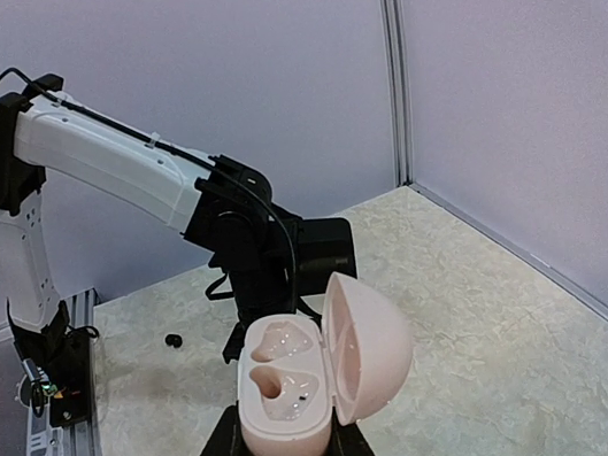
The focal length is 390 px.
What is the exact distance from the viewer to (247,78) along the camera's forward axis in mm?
658

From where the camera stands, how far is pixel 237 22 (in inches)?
23.66

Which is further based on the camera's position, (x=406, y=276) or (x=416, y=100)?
(x=416, y=100)

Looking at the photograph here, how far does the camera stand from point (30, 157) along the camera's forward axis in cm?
29.4

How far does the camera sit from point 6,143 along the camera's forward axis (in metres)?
0.278

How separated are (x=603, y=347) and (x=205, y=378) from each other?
561 mm

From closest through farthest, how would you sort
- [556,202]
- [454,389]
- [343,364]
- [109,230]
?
[343,364], [454,389], [556,202], [109,230]

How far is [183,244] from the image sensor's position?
0.756 meters

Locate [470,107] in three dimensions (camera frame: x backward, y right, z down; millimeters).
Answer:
(-638, 300, -213)

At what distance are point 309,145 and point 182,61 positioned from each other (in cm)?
30.2

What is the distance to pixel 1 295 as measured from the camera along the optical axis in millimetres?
615

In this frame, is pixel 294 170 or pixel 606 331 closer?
pixel 606 331

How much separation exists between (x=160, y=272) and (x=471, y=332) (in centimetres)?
59.0

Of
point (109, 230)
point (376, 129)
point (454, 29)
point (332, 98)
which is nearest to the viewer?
point (454, 29)

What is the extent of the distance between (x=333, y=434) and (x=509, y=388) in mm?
446

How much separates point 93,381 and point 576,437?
661mm

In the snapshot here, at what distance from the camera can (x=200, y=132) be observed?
66.6 centimetres

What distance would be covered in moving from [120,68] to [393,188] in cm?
65.0

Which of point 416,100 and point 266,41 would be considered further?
point 416,100

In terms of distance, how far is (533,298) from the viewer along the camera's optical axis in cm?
52.5

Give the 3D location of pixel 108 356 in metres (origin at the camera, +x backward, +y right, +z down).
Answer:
(-0.552, -0.310, 0.208)

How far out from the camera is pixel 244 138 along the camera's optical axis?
0.708 metres

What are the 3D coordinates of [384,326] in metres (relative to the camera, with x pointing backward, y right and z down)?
(-0.082, 0.017, 0.021)
